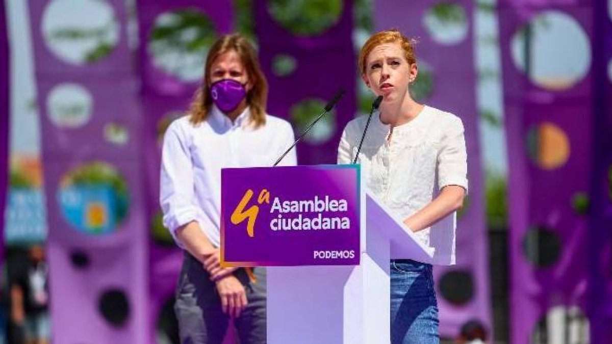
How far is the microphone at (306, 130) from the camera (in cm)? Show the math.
Edges: (343, 90), (276, 166)
True span across the line of sight ≈ 32.7 cm
Apparent span = √((343 - 276)² + (166 - 90)²) = 101 px
Focal length ≈ 2750 px
Distance from the camera = focal length × true span / apparent span = 2750 × 32.7 / 101 = 890.3 cm
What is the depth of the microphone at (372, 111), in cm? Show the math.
Edges: (379, 95), (352, 162)
True span across the line of sight ≈ 23.1 cm
Apparent span = √((379 - 352)² + (162 - 95)²) = 72 px
Distance from the camera = focal length × true span / apparent span = 2750 × 23.1 / 72 = 882.3 cm
